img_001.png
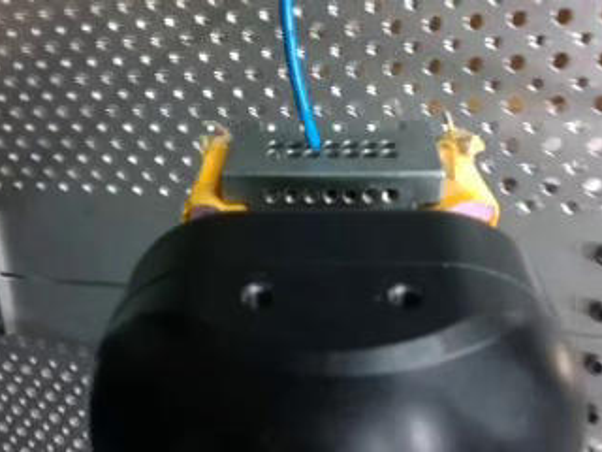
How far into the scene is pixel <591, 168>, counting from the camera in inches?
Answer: 10.9 inches
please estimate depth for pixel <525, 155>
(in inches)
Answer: 11.3 inches
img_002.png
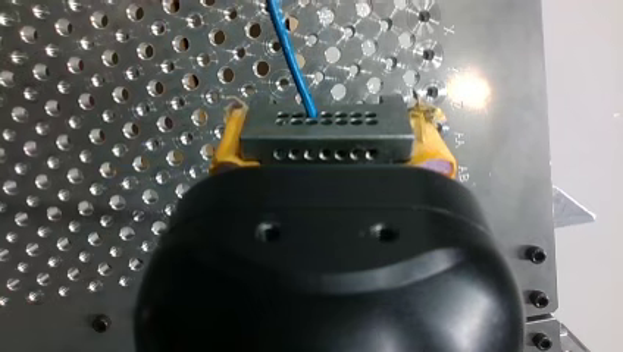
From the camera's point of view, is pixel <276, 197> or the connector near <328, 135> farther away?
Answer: the connector near <328, 135>
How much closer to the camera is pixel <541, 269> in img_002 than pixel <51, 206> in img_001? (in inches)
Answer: 5.2 inches
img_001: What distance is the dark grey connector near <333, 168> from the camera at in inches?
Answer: 4.7 inches
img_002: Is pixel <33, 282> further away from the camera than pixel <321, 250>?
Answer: yes
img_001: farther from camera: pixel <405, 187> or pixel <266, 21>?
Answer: pixel <266, 21>
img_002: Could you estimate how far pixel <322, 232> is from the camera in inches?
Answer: 3.1 inches
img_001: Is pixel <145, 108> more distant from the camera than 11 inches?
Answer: yes
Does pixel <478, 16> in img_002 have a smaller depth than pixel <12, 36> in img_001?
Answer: yes
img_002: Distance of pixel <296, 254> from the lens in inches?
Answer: 2.9 inches
